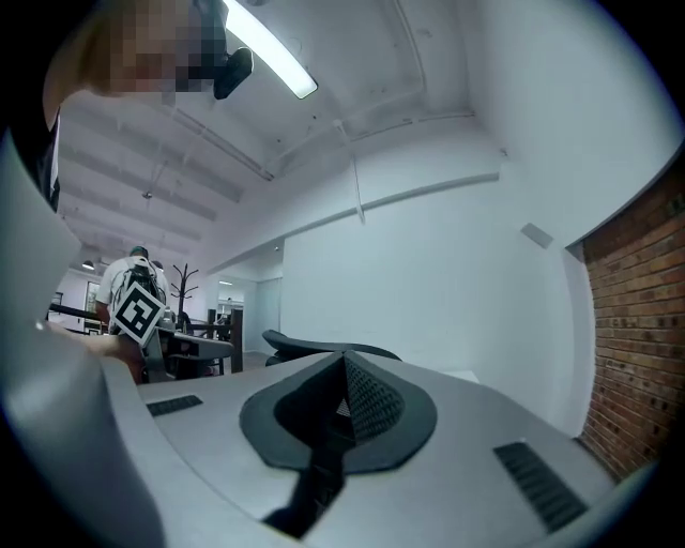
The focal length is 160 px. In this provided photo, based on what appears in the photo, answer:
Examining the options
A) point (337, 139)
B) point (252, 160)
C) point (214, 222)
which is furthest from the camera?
point (214, 222)

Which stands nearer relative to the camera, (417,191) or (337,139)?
(417,191)

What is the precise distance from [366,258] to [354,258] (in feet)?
0.359

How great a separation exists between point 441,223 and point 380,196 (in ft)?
1.899

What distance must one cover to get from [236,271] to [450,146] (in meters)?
5.382

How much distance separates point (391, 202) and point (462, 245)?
69.2 centimetres

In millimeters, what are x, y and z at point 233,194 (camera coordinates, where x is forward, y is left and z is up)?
(2853, 2357, 1655)

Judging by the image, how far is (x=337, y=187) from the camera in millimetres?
1627

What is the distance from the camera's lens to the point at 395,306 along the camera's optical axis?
3.775ft

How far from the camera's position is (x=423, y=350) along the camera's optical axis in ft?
3.242

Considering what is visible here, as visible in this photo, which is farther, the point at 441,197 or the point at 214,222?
the point at 214,222

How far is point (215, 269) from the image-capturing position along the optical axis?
305.9cm

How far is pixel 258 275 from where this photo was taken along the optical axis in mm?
4750

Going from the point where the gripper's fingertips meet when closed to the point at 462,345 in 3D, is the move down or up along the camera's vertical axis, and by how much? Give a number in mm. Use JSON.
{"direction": "down", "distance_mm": 430}

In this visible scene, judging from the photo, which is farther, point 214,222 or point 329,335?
point 214,222

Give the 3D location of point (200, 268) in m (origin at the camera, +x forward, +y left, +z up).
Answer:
(3.562, 3.937, 0.102)

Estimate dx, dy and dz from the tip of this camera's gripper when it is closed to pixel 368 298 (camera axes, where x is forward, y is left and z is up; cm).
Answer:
(115.8, -19.9, -15.6)

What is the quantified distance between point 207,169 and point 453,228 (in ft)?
13.162

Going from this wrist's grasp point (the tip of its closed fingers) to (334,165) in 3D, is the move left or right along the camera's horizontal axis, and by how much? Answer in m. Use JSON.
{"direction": "left", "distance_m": 0.114}

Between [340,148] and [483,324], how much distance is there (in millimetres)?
2357

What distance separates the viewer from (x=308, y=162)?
201.1 centimetres

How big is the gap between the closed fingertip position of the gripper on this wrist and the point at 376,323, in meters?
1.167

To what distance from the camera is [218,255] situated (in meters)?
2.925

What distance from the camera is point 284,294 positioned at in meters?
1.735

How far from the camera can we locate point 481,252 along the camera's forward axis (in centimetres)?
92.3

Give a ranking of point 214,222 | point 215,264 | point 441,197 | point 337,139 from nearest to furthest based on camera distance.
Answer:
1. point 441,197
2. point 337,139
3. point 215,264
4. point 214,222

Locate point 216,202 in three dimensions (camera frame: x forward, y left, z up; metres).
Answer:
(3.244, 3.202, 1.732)
